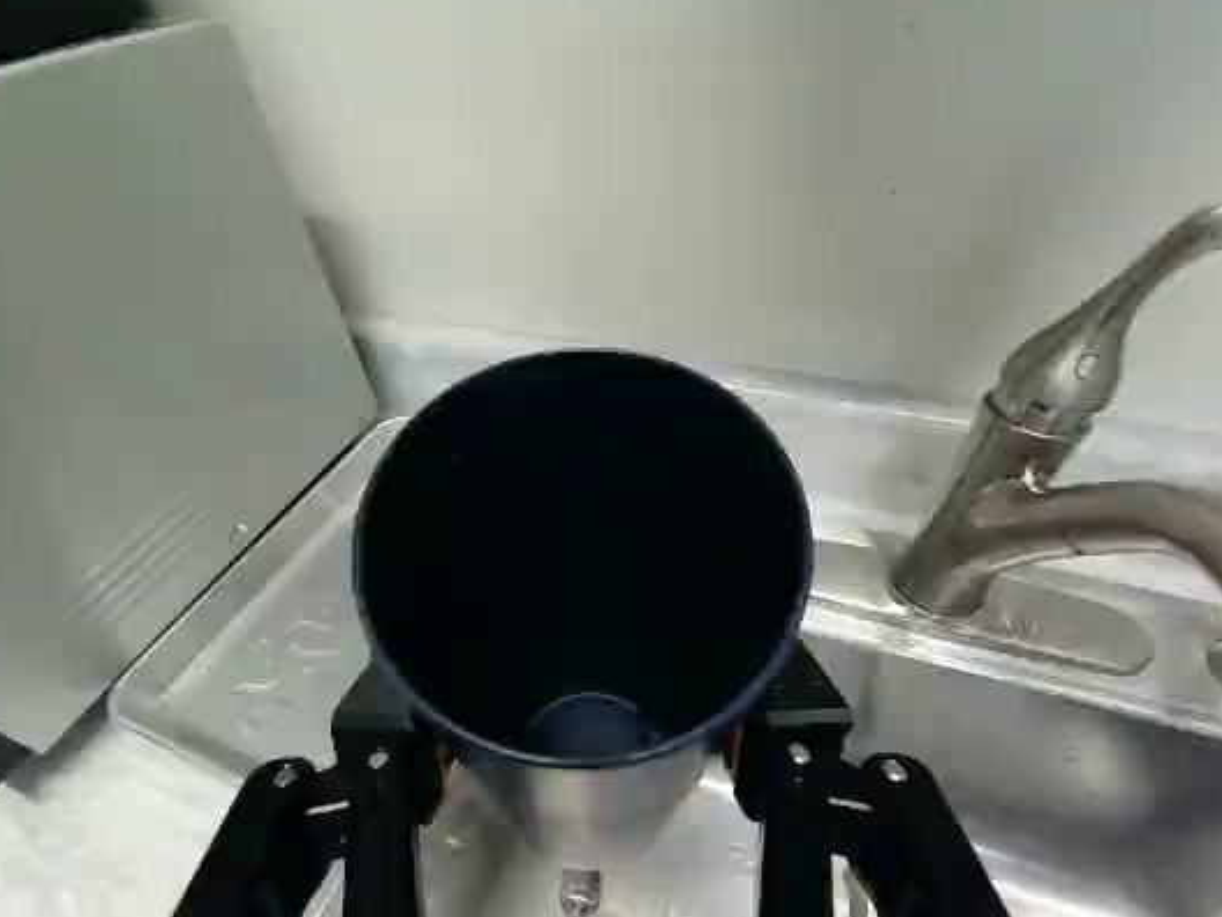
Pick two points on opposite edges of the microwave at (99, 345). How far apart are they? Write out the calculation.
Actual span ≈ 39.9 cm
Edge pixels: (99, 42), (99, 716)
Span in pixels = 716 − 42 = 674 px
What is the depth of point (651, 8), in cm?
30.4
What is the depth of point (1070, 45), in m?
0.255
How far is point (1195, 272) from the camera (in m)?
0.297
